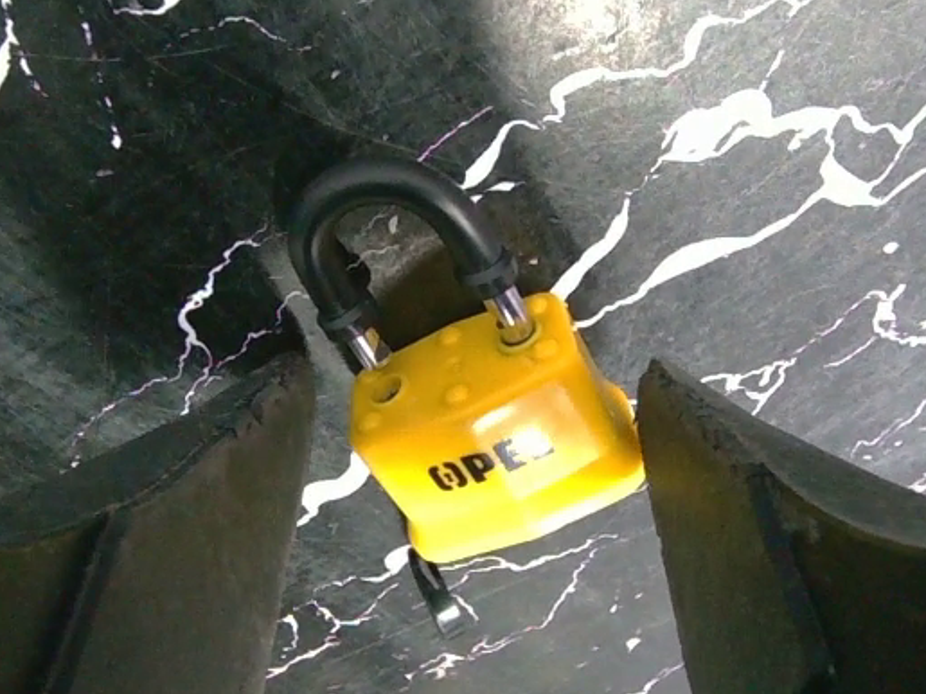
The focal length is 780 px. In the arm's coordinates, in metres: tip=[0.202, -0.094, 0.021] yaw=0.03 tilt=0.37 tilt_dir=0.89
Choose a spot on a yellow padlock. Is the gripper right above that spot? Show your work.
Yellow padlock: at (495, 443)
Spot straight below the gripper: (471, 373)
Offset right in the image: about -0.001 m
Offset up in the image: about 0.001 m
Image right, in the arm's axes = (cos(yaw), sin(yaw)) = (cos(0.03), sin(0.03)) = (1.000, 0.030)
Image up, in the arm's axes = (-sin(yaw), cos(yaw)) = (-0.030, 1.000)
Move = offset right * image right + offset up * image up = -0.001 * (1.000, 0.030) + 0.001 * (-0.030, 1.000) = (-0.001, 0.001) m
Goal = tip + move = (0.202, -0.094) + (-0.001, 0.001) = (0.201, -0.093) m
Length of the move = sqrt((-0.001)^2 + 0.001^2) = 0.001 m
Lined up (within 0.02 m)? 0.001 < 0.02, so yes
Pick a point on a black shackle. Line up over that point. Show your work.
Black shackle: at (367, 182)
Spot straight below the gripper: (471, 373)
Offset right in the image: about -0.017 m
Offset up in the image: about 0.044 m
Image right, in the arm's axes = (cos(yaw), sin(yaw)) = (cos(0.03), sin(0.03)) = (1.000, 0.030)
Image up, in the arm's axes = (-sin(yaw), cos(yaw)) = (-0.030, 1.000)
Move = offset right * image right + offset up * image up = -0.017 * (1.000, 0.030) + 0.044 * (-0.030, 1.000) = (-0.018, 0.043) m
Goal = tip + move = (0.202, -0.094) + (-0.018, 0.043) = (0.184, -0.051) m
Length of the move = sqrt((-0.018)^2 + 0.043^2) = 0.047 m
Lined up already (within 0.02 m)? 0.047 >= 0.02, so no
